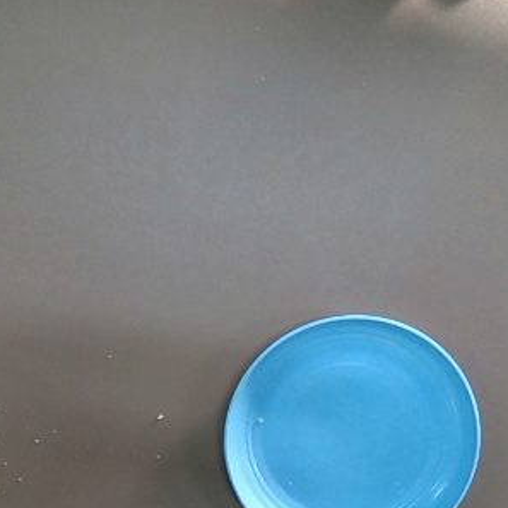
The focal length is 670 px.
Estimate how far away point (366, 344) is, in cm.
52.0
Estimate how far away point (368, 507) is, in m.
0.542
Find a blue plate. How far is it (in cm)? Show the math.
Pixel: (353, 425)
Edges: (224, 438), (479, 438)
Apparent size = 479 - 224 = 255 px
True size ≈ 19.9 cm
Distance from the camera = focal length · true size / apparent size = 670 · 19.9 / 255 = 52.3 cm
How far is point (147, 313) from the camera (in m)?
0.526
